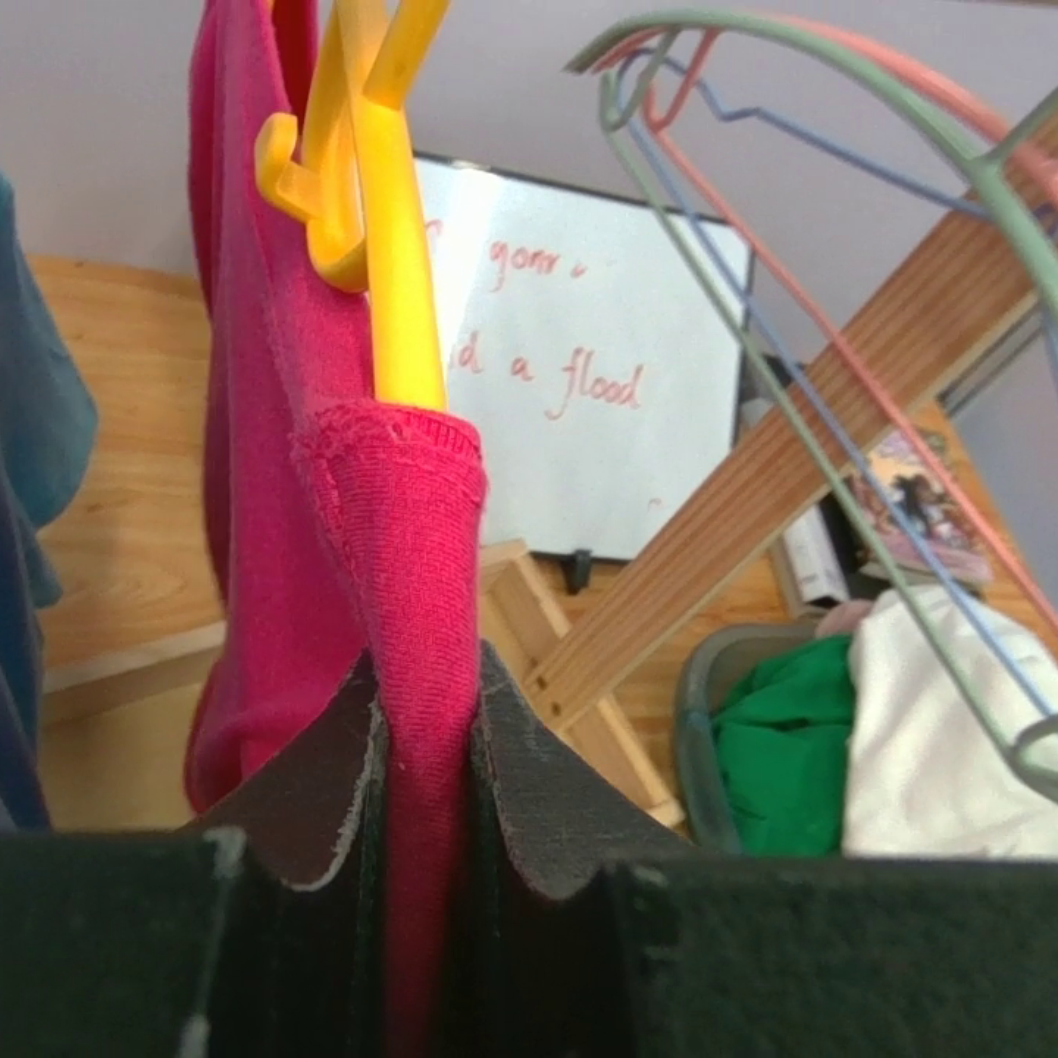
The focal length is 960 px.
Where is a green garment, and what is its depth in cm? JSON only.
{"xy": [782, 725], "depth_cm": 66.1}
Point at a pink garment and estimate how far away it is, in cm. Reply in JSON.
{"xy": [344, 475], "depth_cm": 12.7}
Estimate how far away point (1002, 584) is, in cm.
96.9
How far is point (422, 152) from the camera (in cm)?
72.9
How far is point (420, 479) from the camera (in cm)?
12.3
